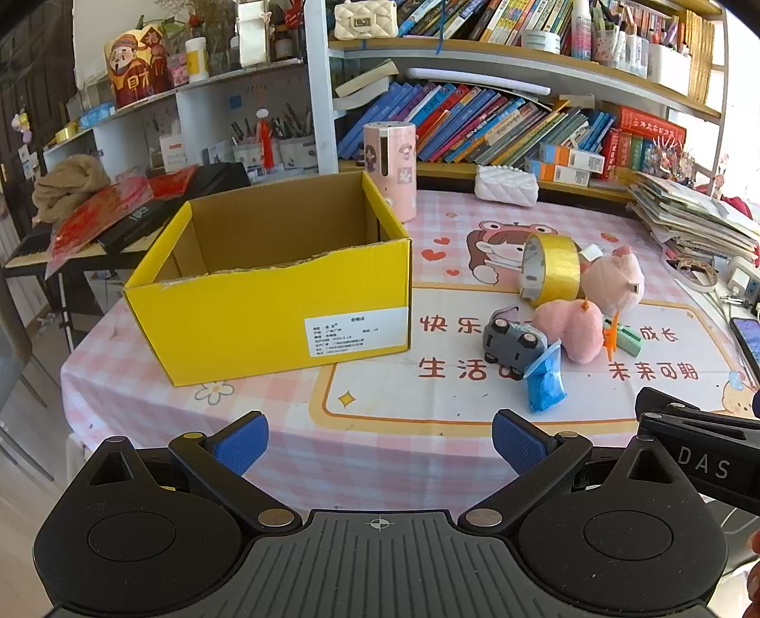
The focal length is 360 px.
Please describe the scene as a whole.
A table covered with a patterned cloth holds a yellow box on the left and a group of small objects on the right, including a roll of yellow tape, pink plush-like items and a grey toy vehicle. Behind the table are shelves filled with books and assorted belongings, and a stack of papers lies to the right. The dark jaws of a gripper with blue pads extend into the foreground.

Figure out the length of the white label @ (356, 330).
89 mm

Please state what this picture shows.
The picture shows a gripper facing a table with a pink checked tablecloth, on which a yellow box and several small items have been placed in front of shelves of books.

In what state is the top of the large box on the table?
The top of the box is open.

